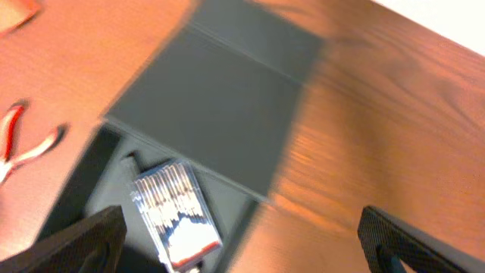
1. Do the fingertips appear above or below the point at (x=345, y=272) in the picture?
Above
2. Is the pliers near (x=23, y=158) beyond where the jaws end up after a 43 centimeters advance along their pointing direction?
No
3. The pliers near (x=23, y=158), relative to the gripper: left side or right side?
Left
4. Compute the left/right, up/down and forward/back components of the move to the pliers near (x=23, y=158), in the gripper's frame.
Left: 27.9 centimeters, down: 8.6 centimeters, forward: 19.7 centimeters
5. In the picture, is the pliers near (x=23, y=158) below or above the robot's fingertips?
Above
